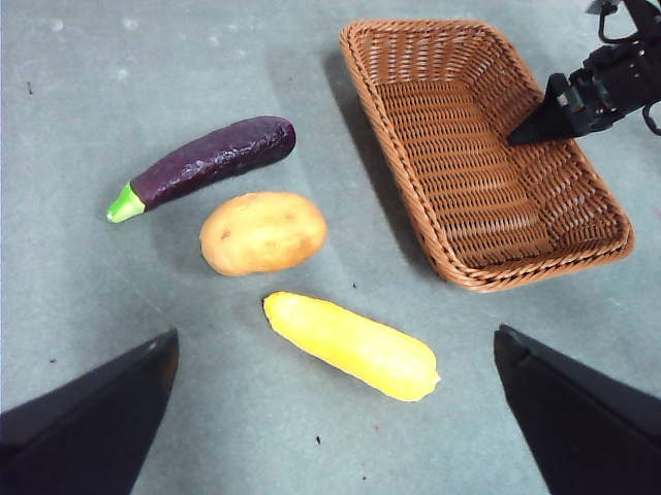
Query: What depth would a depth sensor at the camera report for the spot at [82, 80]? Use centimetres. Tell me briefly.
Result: About 43.2 cm from the camera.
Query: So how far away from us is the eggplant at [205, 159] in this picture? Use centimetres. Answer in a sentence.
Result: That's 38.0 cm.
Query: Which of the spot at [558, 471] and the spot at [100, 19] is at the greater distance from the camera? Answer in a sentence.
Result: I think the spot at [100, 19].
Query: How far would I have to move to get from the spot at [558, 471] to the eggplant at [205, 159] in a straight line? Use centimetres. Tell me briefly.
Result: Around 34.1 cm, point to point.
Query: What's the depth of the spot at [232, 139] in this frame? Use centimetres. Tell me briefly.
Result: Roughly 39.3 cm from the viewpoint.
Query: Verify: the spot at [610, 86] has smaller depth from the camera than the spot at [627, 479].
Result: Nope.
